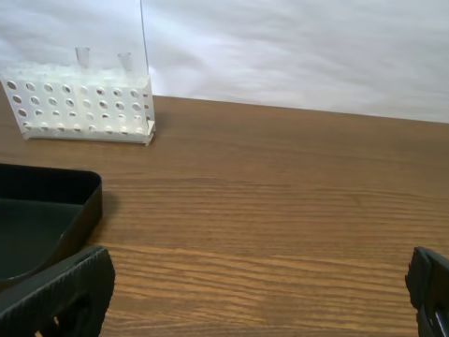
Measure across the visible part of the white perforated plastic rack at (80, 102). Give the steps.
Real size ≈ 19.3 cm
Edges: (6, 91), (152, 98)
Size in the image = √((152 - 6)² + (98 - 91)²) = 146 px
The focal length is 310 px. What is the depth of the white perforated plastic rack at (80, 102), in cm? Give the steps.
Depth = focal length · real size / size in the image = 310 · 19.3 / 146 = 41.0 cm
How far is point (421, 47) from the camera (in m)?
0.56
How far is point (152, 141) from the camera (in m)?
0.47
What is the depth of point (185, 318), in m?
0.25
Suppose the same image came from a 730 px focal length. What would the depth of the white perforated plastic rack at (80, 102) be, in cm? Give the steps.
Depth = focal length · real size / size in the image = 730 · 19.3 / 146 = 96.5 cm
